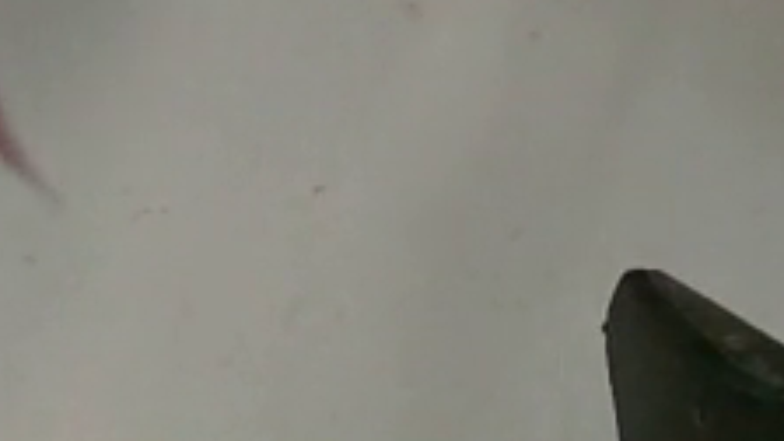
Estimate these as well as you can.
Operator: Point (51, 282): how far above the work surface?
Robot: About 0.0 centimetres.
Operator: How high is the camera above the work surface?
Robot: About 37.0 centimetres.
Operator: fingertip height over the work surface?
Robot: About 23.0 centimetres.
